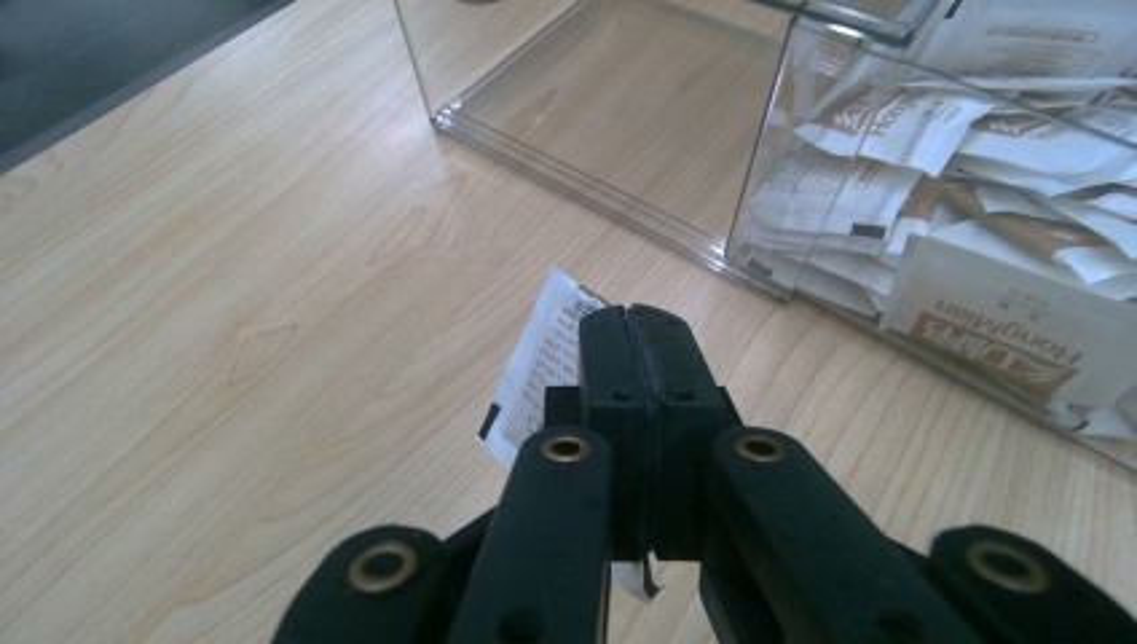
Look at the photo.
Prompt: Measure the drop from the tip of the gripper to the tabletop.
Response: 8.9 cm

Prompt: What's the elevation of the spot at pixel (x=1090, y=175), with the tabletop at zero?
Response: 6.8 cm

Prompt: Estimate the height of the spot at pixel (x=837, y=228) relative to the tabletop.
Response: 4.4 cm

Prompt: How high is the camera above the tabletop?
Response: 18.7 cm

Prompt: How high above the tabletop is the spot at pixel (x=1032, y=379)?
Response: 2.1 cm

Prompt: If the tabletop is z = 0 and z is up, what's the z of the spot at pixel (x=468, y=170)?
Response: 0.0 cm

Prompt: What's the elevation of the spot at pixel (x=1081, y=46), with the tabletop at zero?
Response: 6.0 cm

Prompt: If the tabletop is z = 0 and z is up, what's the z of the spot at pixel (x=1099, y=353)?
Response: 4.2 cm

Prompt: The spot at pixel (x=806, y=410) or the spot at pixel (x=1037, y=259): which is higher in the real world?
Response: the spot at pixel (x=1037, y=259)

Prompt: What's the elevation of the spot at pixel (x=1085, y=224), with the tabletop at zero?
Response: 5.9 cm

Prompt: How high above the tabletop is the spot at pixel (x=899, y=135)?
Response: 5.7 cm

